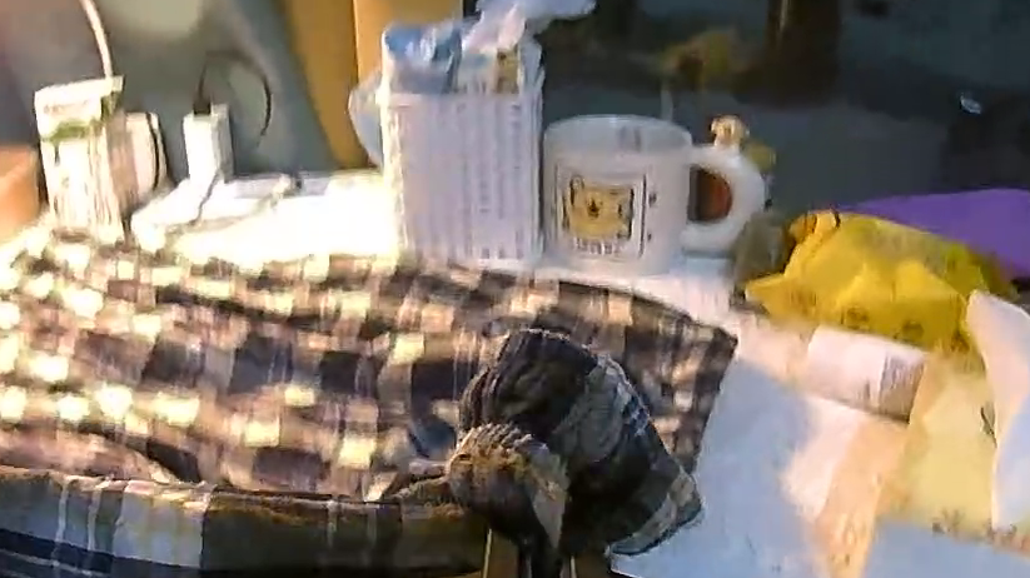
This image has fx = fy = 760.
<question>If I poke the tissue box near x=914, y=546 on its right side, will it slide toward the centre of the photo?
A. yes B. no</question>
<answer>A</answer>
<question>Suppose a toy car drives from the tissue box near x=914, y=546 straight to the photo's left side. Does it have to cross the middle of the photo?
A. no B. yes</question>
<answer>B</answer>
